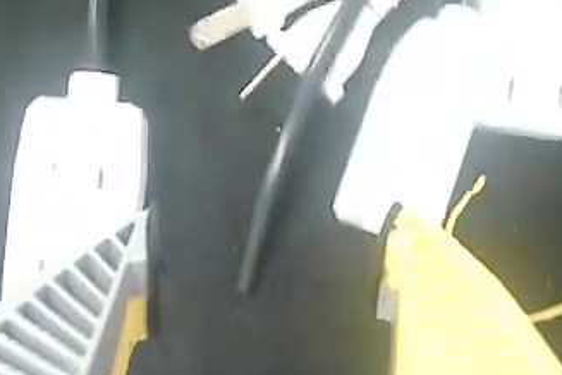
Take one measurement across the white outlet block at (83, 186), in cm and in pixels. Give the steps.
Physical span ≈ 3.2 cm
Edge pixels: (12, 180), (142, 191)
Span in pixels = √((142 - 12)² + (191 - 180)²) = 130 px
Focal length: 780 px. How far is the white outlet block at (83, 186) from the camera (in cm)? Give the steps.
Depth = focal length × physical span / span in pixels = 780 × 3.2 / 130 = 19.2 cm
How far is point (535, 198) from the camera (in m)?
0.203
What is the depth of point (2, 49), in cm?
20.7
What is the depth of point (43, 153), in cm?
19.2
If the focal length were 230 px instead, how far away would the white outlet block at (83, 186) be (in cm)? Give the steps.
Depth = focal length × physical span / span in pixels = 230 × 3.2 / 130 = 5.7 cm
